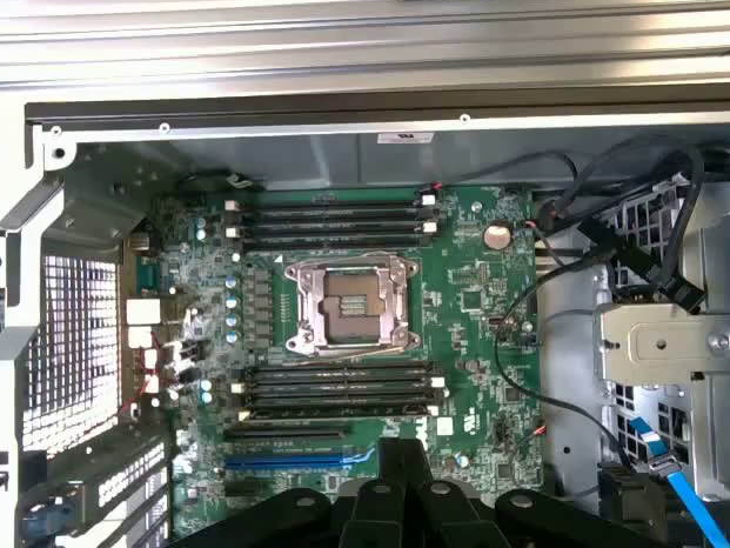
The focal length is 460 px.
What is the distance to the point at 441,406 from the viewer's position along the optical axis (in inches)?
13.81

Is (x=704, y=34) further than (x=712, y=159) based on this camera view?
Yes

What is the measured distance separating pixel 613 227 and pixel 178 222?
33.8 cm

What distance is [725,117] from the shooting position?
20.9cm

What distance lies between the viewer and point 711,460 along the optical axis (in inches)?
10.81

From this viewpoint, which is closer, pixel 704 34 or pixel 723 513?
pixel 723 513

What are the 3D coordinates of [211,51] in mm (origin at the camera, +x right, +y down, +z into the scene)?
(-129, -187, 387)

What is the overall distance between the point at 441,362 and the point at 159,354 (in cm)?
21.3

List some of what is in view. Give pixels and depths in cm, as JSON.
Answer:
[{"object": "motherboard", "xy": [473, 300], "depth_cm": 35.6}]

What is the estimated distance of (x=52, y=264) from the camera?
0.251 meters

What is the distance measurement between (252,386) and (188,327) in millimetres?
68

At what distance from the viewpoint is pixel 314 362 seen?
0.354 metres

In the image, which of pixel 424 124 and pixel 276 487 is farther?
pixel 276 487

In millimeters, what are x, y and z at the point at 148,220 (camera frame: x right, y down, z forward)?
(-162, -40, 346)

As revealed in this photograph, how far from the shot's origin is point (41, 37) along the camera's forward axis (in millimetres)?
386

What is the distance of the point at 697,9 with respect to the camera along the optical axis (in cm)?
38.8

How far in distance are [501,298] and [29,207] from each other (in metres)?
0.303

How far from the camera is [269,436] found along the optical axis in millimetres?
350
